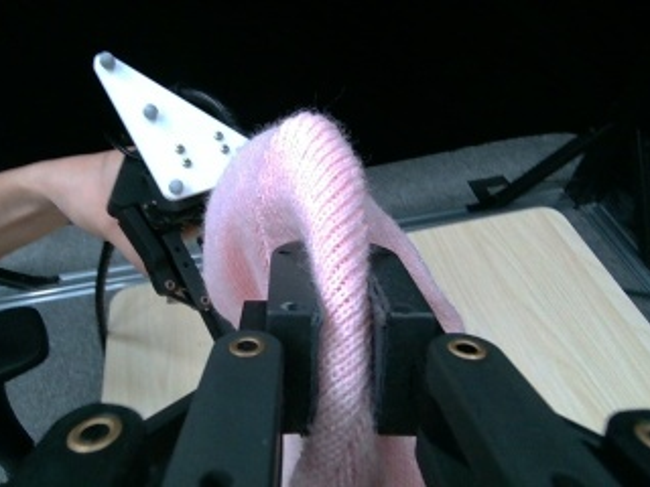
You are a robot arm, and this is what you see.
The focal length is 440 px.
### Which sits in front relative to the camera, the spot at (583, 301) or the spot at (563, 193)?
the spot at (583, 301)

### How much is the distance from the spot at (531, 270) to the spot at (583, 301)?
6.3cm

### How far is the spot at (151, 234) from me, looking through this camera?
24.3cm

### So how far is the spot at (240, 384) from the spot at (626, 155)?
160.9cm

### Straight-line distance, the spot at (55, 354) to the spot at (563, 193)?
169.5cm

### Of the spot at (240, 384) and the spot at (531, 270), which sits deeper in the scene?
the spot at (531, 270)

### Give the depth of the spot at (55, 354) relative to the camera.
120.4cm

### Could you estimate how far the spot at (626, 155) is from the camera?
137.2cm

